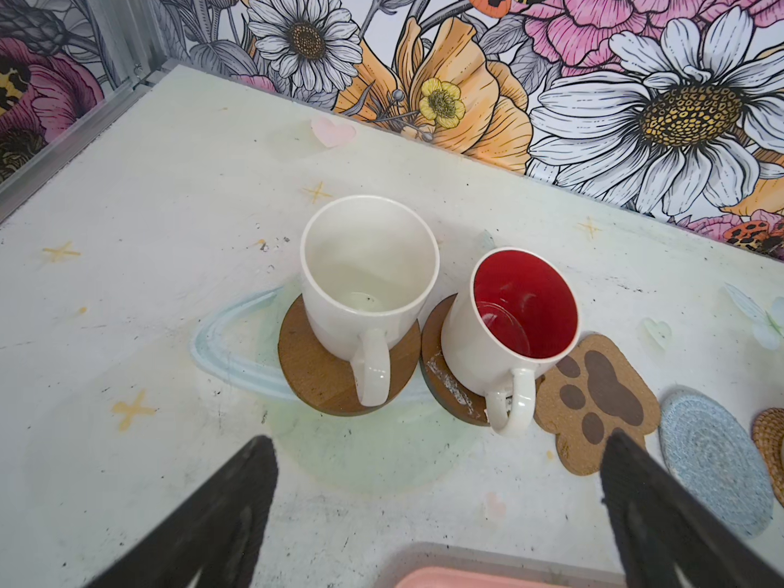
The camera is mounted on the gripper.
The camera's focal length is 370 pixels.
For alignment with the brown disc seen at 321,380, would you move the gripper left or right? Left.
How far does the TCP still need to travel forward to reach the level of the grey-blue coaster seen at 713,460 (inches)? 5.8 inches.
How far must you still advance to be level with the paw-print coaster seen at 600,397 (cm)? 17.5 centimeters.
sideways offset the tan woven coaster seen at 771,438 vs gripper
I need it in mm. Right 320 millimeters.
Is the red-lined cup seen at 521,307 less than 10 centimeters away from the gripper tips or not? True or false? False.
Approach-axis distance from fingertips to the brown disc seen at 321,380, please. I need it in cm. 13.9 centimeters.
